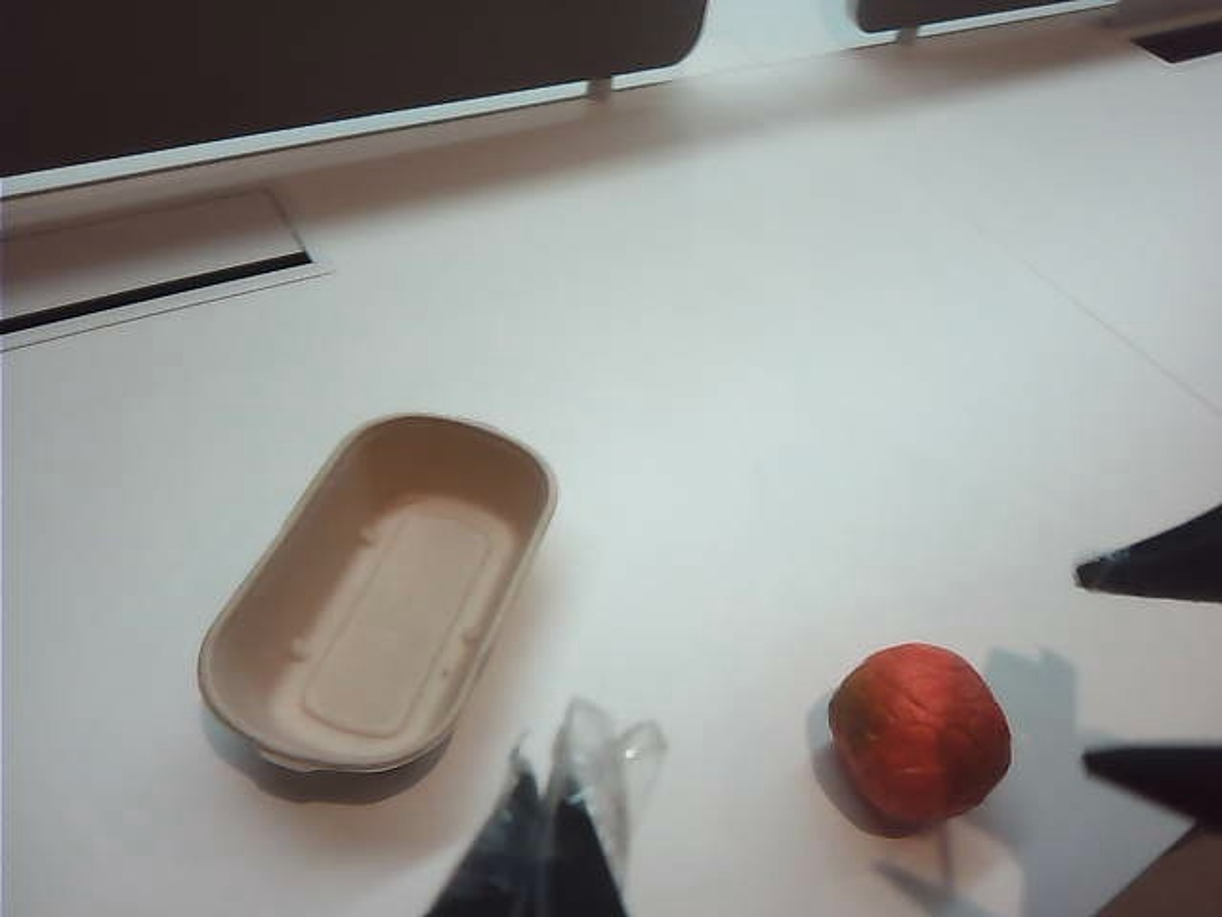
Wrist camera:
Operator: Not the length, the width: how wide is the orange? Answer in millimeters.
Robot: 72 mm
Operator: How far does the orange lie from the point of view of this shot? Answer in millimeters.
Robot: 361 mm
